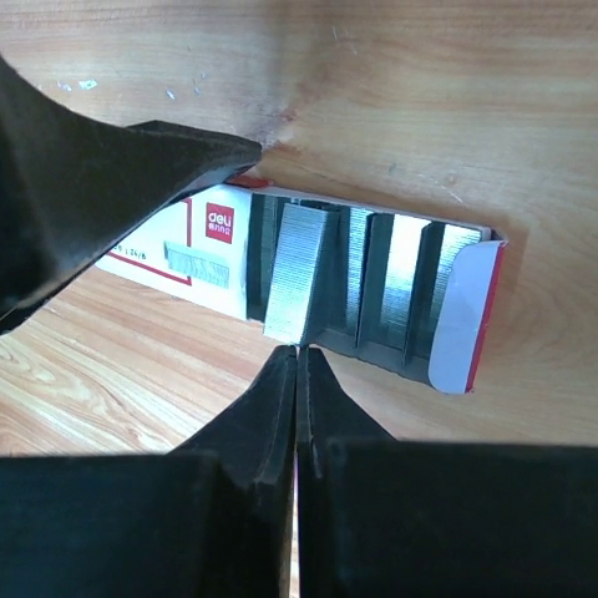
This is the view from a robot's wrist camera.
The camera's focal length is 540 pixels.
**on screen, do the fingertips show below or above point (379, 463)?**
Above

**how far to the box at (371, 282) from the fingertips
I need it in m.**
Approx. 0.037 m

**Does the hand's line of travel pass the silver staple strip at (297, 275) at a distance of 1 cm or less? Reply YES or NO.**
NO

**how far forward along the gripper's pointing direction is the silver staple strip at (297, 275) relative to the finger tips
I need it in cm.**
Approx. 1.0 cm

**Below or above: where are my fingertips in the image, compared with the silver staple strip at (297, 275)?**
Below

